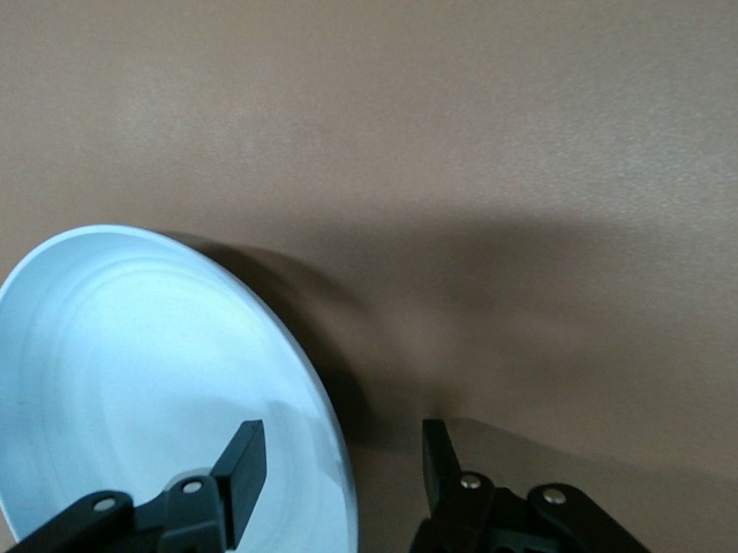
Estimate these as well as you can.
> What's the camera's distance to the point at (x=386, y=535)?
0.176 m
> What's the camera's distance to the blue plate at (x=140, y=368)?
0.207 m
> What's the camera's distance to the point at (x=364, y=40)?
0.156 m
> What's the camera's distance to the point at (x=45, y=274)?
0.192 m
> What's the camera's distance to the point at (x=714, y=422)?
0.132 m
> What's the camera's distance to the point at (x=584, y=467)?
0.147 m
